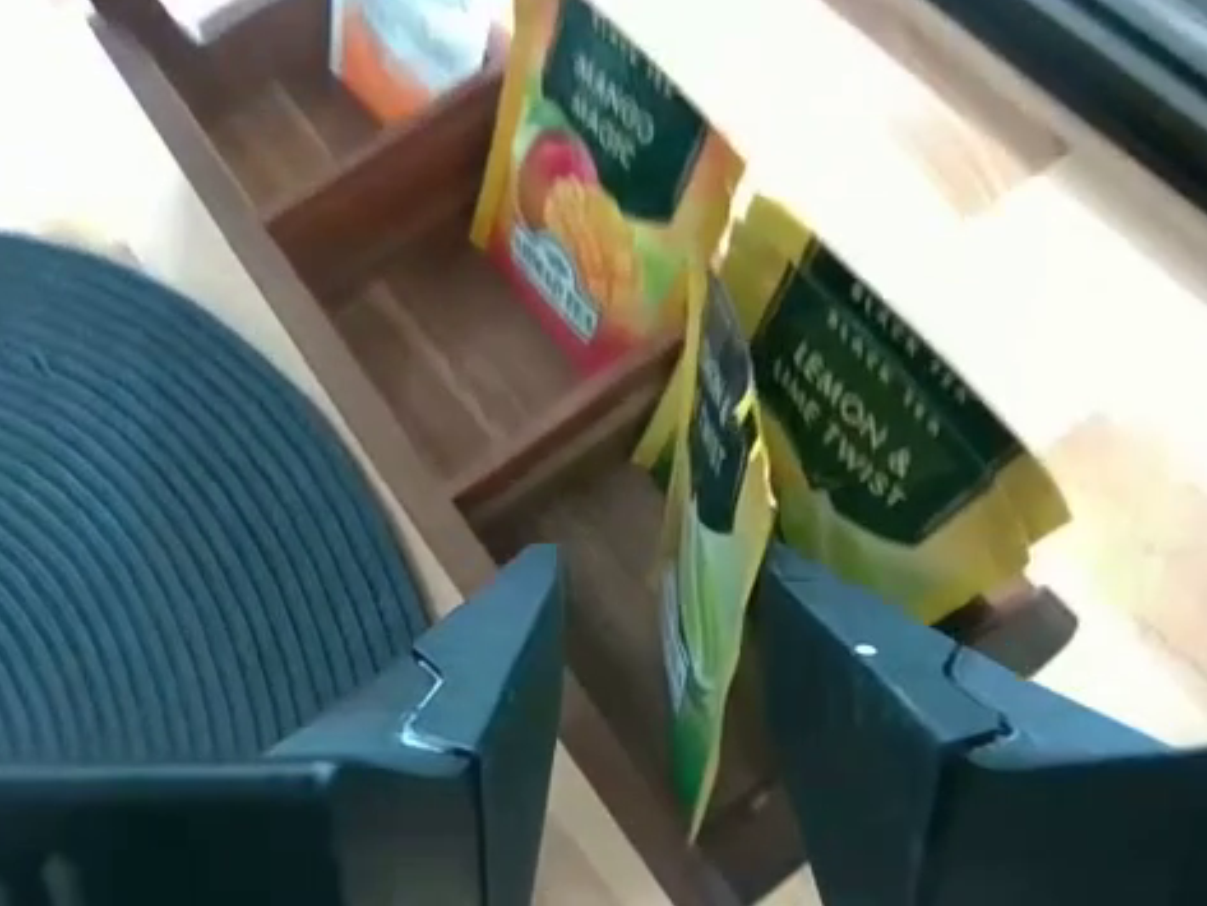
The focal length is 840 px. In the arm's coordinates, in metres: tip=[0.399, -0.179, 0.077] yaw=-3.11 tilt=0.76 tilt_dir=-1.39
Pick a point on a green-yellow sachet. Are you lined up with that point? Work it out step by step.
Green-yellow sachet: at (713, 555)
Spot straight below the gripper: (676, 606)
Gap right in the image ≈ 0.005 m
Gap up in the image ≈ 0.006 m
Image right, in the arm's axes = (cos(yaw), sin(yaw)) = (cos(-3.11), sin(-3.11)) = (-1.000, -0.032)
Image up, in the arm's axes = (-sin(yaw), cos(yaw)) = (0.032, -1.000)
Move = gap right · image right + gap up · image up = 0.005 · (-1.000, -0.032) + 0.006 · (0.032, -1.000) = (-0.005, -0.006) m
Target = tip + move = (0.399, -0.179) + (-0.005, -0.006) = (0.394, -0.185) m
Distance to move = √((-0.005)² + (-0.006)²) = 0.008 m
Lined up (within 0.02 m)? 0.008 < 0.02, so yes
